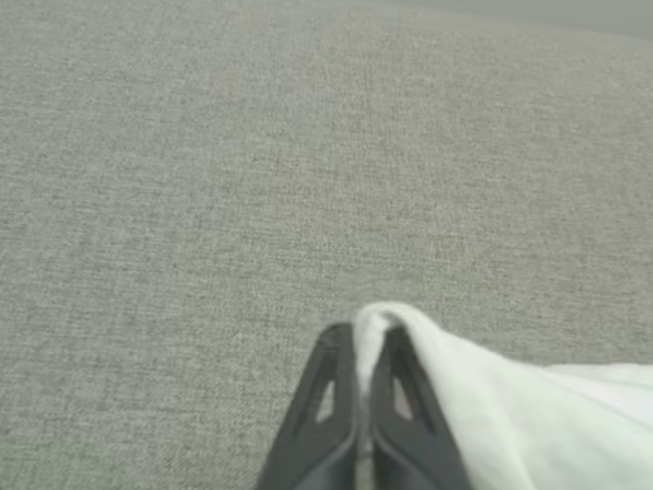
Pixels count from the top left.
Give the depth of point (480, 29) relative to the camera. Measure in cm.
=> 34.4
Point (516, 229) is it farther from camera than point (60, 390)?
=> Yep.
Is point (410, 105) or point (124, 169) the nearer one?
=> point (124, 169)
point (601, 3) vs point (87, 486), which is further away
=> point (601, 3)
